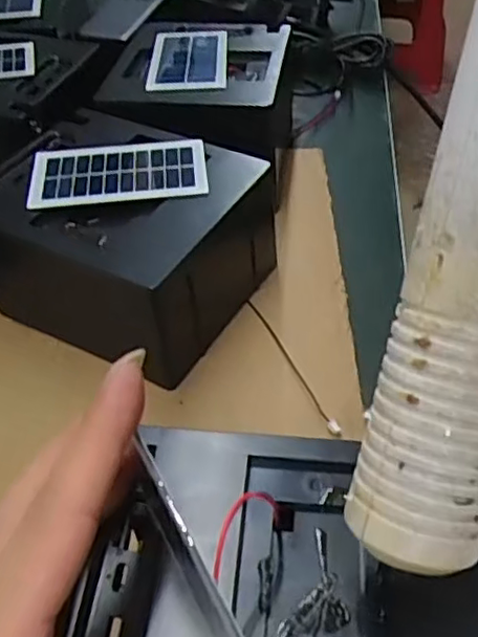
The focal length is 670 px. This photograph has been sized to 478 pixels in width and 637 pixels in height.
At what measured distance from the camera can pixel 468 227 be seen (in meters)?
0.160

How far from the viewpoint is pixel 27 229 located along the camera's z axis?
1.122ft

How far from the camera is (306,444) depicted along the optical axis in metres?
0.248

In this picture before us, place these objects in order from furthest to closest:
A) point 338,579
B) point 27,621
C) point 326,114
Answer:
point 326,114, point 338,579, point 27,621

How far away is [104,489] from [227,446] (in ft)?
0.269

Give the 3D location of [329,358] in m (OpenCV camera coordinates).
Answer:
(0.051, 0.023, 0.372)

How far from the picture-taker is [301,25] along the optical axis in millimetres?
629

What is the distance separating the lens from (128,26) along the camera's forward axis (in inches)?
22.81

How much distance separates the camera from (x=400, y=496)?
0.561 feet

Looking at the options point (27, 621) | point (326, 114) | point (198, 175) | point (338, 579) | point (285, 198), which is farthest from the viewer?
point (326, 114)

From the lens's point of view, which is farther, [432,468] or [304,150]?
[304,150]

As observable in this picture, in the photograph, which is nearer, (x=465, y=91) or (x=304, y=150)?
(x=465, y=91)

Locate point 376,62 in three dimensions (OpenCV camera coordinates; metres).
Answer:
(0.125, -0.232, 0.611)

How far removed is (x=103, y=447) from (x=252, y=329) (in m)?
0.218

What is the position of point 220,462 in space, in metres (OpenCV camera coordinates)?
(-0.007, 0.053, 0.242)

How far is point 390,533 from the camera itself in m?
0.173

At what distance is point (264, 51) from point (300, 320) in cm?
20.9

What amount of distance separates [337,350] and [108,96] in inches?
8.48

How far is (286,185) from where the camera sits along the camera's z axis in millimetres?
494

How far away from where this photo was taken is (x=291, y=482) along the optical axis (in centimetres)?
24.2

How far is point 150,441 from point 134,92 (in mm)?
263

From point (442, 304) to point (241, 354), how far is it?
0.217 metres

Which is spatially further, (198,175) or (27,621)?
(198,175)
